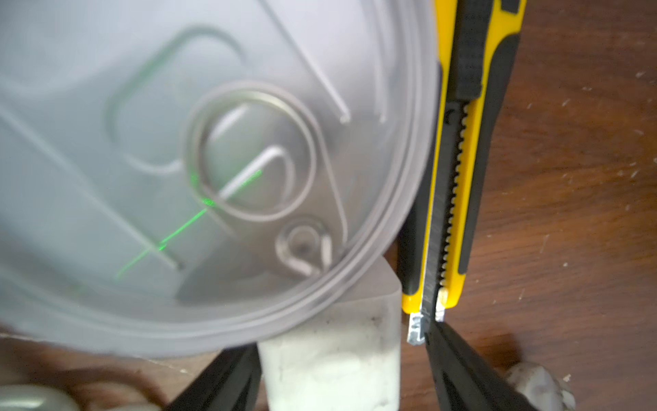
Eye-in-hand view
Please compare the spot at pixel (473, 110) and the spot at pixel (479, 380) and say which is nearer to the camera. The spot at pixel (479, 380).
Please compare the spot at pixel (581, 49) and the spot at pixel (446, 386) and say which is nearer to the camera. The spot at pixel (446, 386).
Say whether the spot at pixel (382, 349) is located less than 4 centimeters from the camera that shot this. Write 1 for yes and 0 for no. 0
how far away is the spot at pixel (479, 380) from the spot at pixel (473, 110)
Round it. 8 centimeters.
Range to the spot at pixel (490, 133)? Round it. 9 centimeters.
Camera distance of the spot at pixel (457, 90)? Round it. 8 centimeters.
